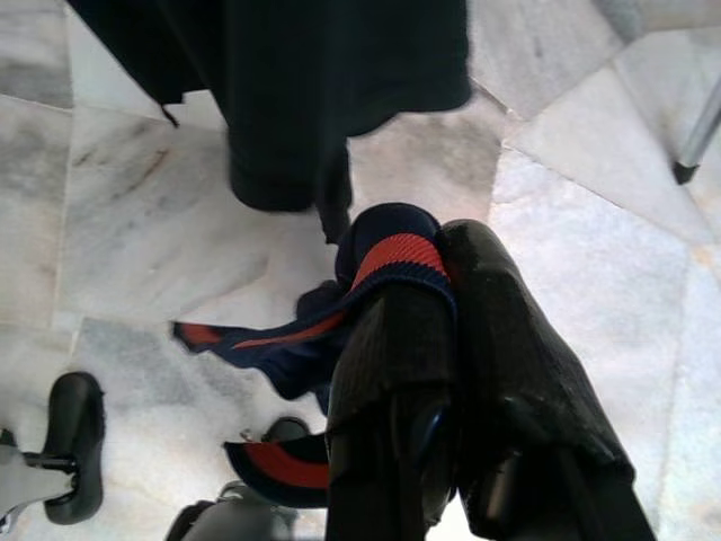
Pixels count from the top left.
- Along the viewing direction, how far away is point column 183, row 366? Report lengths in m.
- The depth is 0.640 metres.
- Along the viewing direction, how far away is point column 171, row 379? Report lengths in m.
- The depth is 0.636 metres.
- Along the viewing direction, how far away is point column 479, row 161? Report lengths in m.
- The depth is 0.712 metres.
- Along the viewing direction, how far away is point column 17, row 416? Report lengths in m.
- The depth is 0.622 metres.
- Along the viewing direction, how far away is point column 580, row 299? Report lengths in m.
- The depth is 0.691 metres.
